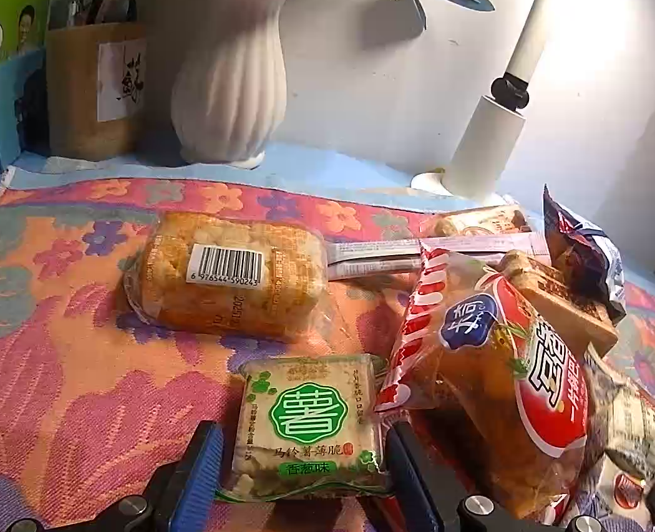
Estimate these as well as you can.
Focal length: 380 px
### As seen in the photo, which lies farther from the camera: the surface at (307,342) or the surface at (476,316)? Format: JSON
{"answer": "surface at (307,342)"}

### camera to the surface at (171,244) distance pls
Use cm. Format: JSON
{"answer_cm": 15.0}

### Estimate the distance from the camera to the surface at (372,413). Use cm. Format: JSON
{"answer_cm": 11.5}

